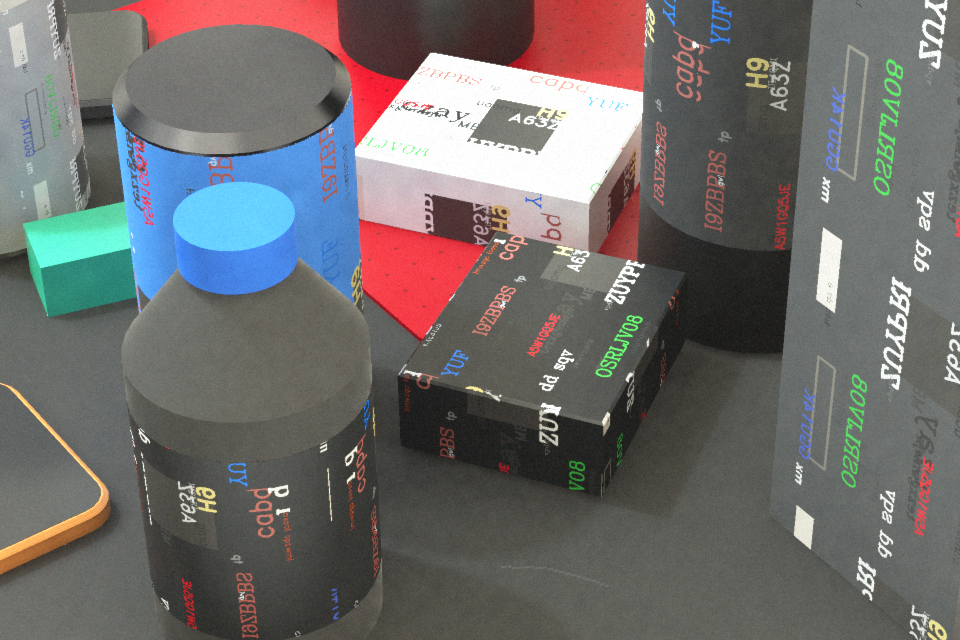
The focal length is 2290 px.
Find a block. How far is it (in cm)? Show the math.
Pixel: (81, 259)
Edge pixels: (72, 213), (92, 306)
Apparent size = √((92 - 72)² + (306 - 213)²) = 95 px
Real size ≈ 3.3 cm
Distance from the camera = focal length · real size / apparent size = 2290 · 3.3 / 95 = 79.5 cm
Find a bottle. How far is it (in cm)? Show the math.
Pixel: (254, 433)
Edge pixels: (129, 419), (373, 406)
Apparent size = √((373 - 129)² + (419 - 406)²) = 244 px
Real size ≈ 6.2 cm
Distance from the camera = focal length · real size / apparent size = 2290 · 6.2 / 244 = 58.2 cm
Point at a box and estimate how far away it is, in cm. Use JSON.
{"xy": [501, 155], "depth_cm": 76.9}
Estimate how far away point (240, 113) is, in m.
0.617
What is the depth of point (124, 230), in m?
0.753
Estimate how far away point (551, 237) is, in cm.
76.0
